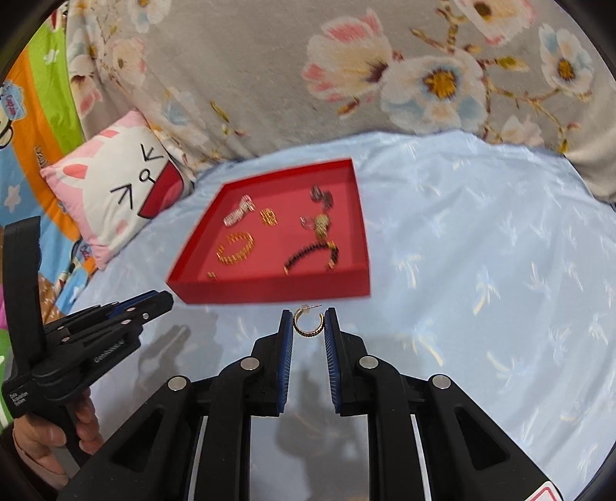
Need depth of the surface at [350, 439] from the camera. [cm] About 14.9cm.
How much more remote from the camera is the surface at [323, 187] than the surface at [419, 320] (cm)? About 19.8cm.
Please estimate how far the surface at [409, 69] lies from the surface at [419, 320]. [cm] About 41.9cm.
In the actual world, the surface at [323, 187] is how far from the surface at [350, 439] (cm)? About 37.3cm.
